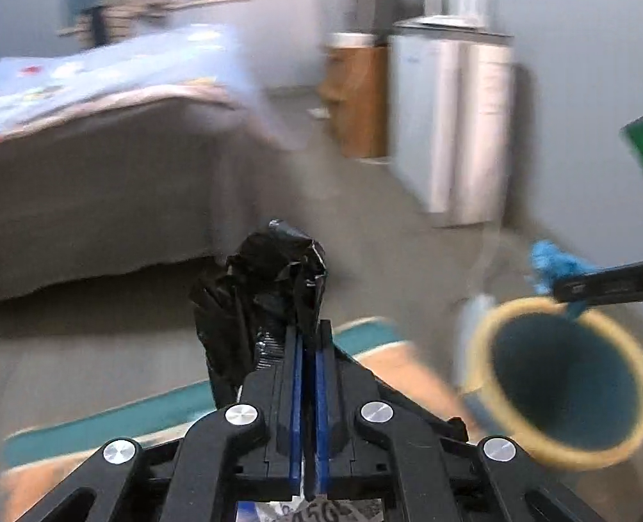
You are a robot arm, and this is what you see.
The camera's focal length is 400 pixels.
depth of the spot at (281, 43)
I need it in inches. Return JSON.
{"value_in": 112.2}
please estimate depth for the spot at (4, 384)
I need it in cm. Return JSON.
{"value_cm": 66.8}
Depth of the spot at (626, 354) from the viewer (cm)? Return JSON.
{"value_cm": 40.1}
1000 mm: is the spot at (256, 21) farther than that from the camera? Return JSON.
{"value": true}
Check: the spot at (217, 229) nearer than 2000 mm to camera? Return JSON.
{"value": true}
